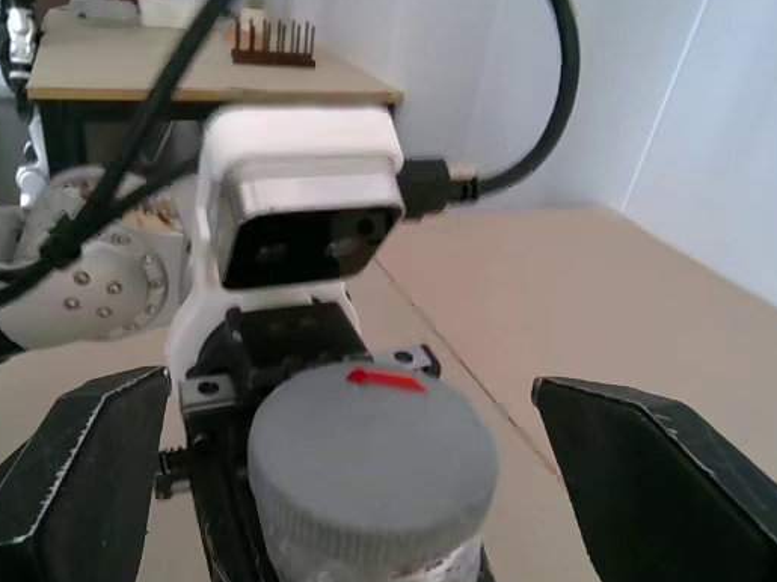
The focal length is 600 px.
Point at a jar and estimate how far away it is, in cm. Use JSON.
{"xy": [379, 579], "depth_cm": 9.8}
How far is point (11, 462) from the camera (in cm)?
6.7
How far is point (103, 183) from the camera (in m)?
0.144
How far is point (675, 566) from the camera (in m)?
0.070
